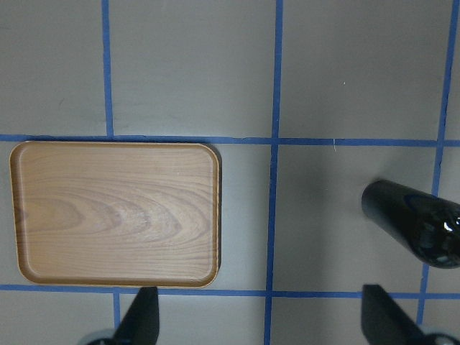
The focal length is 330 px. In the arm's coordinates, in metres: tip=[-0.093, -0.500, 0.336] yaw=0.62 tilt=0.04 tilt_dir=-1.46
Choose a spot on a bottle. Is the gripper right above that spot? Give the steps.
Bottle: at (422, 221)
Where the gripper would land: (244, 179)
Offset right in the image: about 0.184 m
Offset up in the image: about -0.021 m
Image right, in the arm's axes = (cos(yaw), sin(yaw)) = (cos(0.62), sin(0.62)) = (0.814, 0.581)
Image up, in the arm's axes = (-sin(yaw), cos(yaw)) = (-0.581, 0.814)
Move = offset right * image right + offset up * image up = 0.184 * (0.814, 0.581) + (-0.021) * (-0.581, 0.814) = (0.162, 0.090) m
Goal = tip + move = (-0.093, -0.500) + (0.162, 0.090) = (0.069, -0.410) m
Length of the move = sqrt(0.162^2 + 0.090^2) = 0.185 m
Lined up (within 0.02 m)? 0.185 >= 0.02, so no
